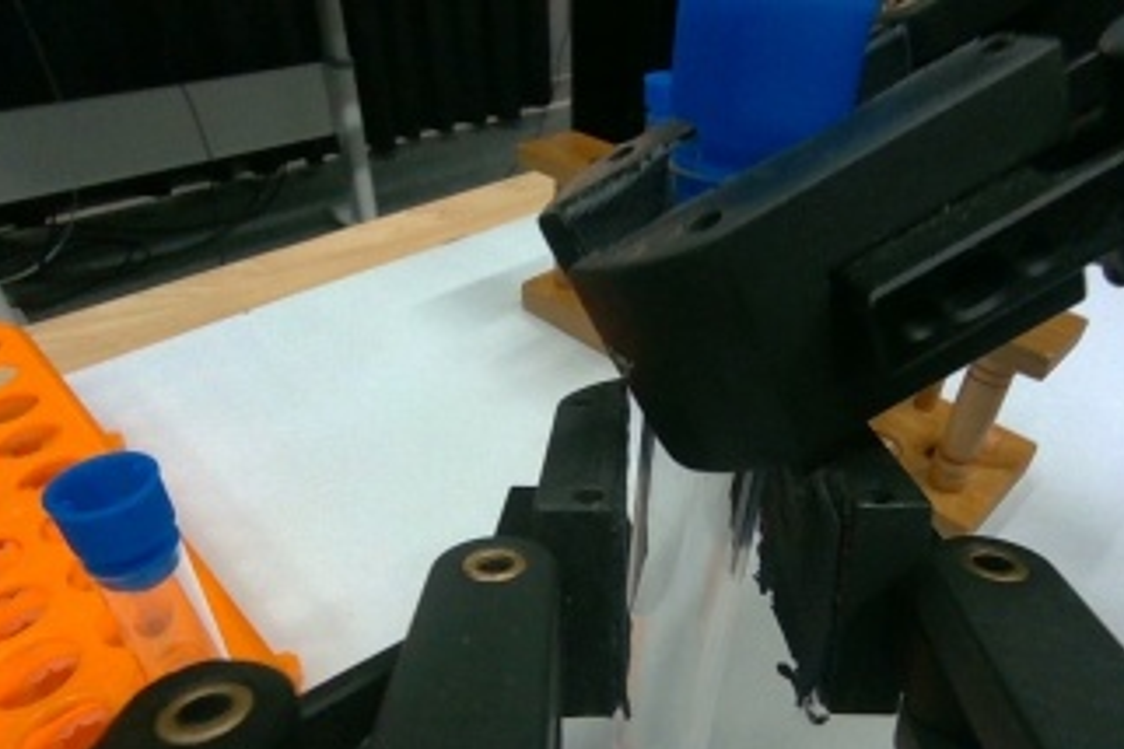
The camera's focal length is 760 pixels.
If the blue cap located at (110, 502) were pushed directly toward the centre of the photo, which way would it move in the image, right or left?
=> right
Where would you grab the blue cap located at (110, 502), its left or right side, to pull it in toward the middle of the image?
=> right
